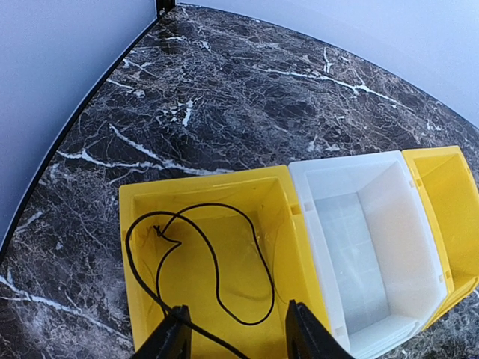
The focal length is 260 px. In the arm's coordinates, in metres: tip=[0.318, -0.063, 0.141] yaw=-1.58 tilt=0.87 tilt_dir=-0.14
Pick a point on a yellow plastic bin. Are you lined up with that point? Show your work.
Yellow plastic bin: pixel (443, 177)
Going straight down, the gripper lands at: (216, 305)
Error right in the picture ~ 0.276 m
Error up in the picture ~ 0.115 m
Picture right, in the arm's axes = (cos(yaw), sin(yaw)) = (cos(-1.58), sin(-1.58)) = (-0.009, -1.000)
Picture up, in the arm's axes = (-sin(yaw), cos(yaw)) = (1.000, -0.009)
Move = error right * picture right + error up * picture up = 0.276 * (-0.009, -1.000) + 0.115 * (1.000, -0.009) = (0.113, -0.277) m
Target = tip + move = (0.318, -0.063) + (0.113, -0.277) = (0.431, -0.340) m
Distance to move = sqrt(0.113**2 + (-0.277)**2) = 0.299 m
Lined up (within 0.02 m)? 0.299 >= 0.02, so no
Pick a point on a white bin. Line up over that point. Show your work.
White bin: pixel (379, 271)
Going straight down, the gripper lands at: (216, 305)
Error right in the picture ~ 0.172 m
Error up in the picture ~ 0.020 m
Picture right, in the arm's axes = (cos(yaw), sin(yaw)) = (cos(-1.58), sin(-1.58)) = (-0.009, -1.000)
Picture up, in the arm's axes = (-sin(yaw), cos(yaw)) = (1.000, -0.009)
Move = error right * picture right + error up * picture up = 0.172 * (-0.009, -1.000) + 0.020 * (1.000, -0.009) = (0.018, -0.172) m
Target = tip + move = (0.318, -0.063) + (0.018, -0.172) = (0.336, -0.235) m
Distance to move = sqrt(0.018**2 + (-0.172)**2) = 0.173 m
Lined up to begin with (within 0.02 m)? 0.173 >= 0.02, so no
